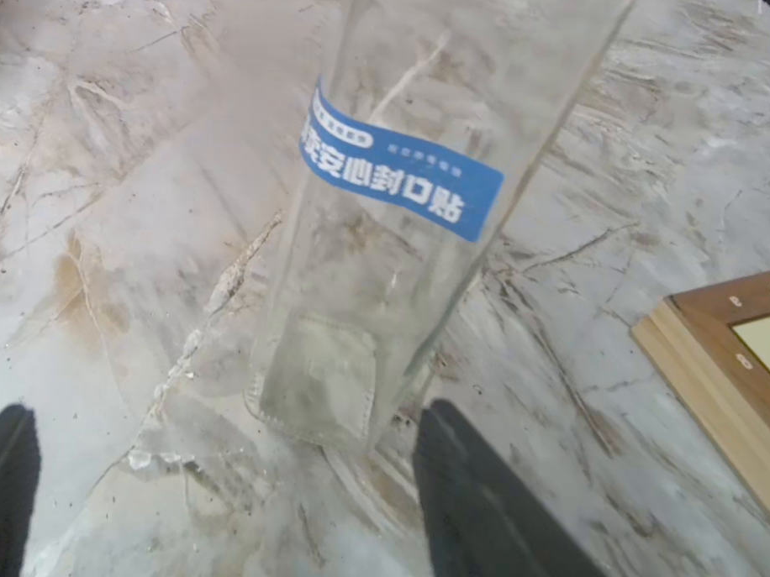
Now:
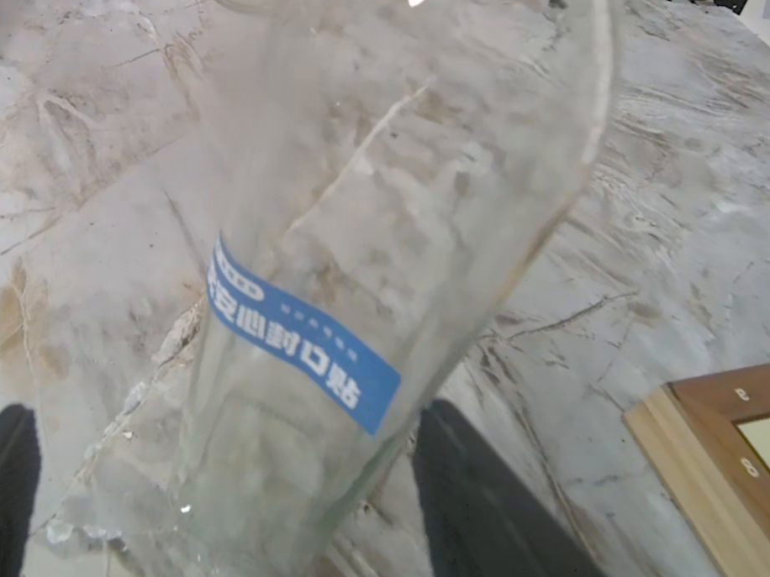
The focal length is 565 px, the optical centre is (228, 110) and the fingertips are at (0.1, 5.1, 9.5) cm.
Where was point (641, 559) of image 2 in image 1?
[652, 449]
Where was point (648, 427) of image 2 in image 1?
[653, 336]
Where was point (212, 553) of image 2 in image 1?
[276, 468]
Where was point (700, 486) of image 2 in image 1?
[701, 381]
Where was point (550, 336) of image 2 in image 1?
[560, 267]
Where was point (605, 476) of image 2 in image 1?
[617, 383]
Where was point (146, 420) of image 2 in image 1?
[205, 361]
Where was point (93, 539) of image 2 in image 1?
[170, 463]
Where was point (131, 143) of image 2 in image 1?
[160, 120]
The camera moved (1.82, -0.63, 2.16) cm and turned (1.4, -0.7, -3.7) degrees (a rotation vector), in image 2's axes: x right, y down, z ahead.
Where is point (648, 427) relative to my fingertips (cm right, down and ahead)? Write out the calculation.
Match in image 1: (653, 336)
Lens distortion: small, but non-square pixels can throw off triangulation
Depth by eye ≈ 23.6 cm
Right of the camera ≈ 17.6 cm
Down from the camera ≈ 12.4 cm
From the fingertips = (right, down, depth) − fingertips = (17.6, 12.4, 23.6) − (0.1, 5.1, 9.5) = (17.5, 7.3, 14.1) cm
Between the fingers? no
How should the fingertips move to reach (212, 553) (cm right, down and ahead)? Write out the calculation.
Match in image 1: (276, 468)
Lens distortion: small
Without the rotation = (276, 468) rotated by (-1.4, 0.7, 3.7) degrees = (260, 491)
Disparity in y = 491 − 553 = -62 px
Pixels from centre = 491 − 110 = 381 px
Depth = (focal length × move down − pixels from centre × move ahead) / disparity = (565 × (-0.63) − 381 × 2.16) / (-62) = (-355.95 − 822.96) / (-62) = -1178.91 / (-62) = 19.0 cm
Right of the camera ≈ -0.6 cm
Down from the camera ≈ 13.9 cm
From the fingertips = (right, down, depth) − fingertips = (-0.6, 13.9, 19.0) − (0.1, 5.1, 9.5) = (-0.7, 8.8, 9.5) cm
Between the fingers? no
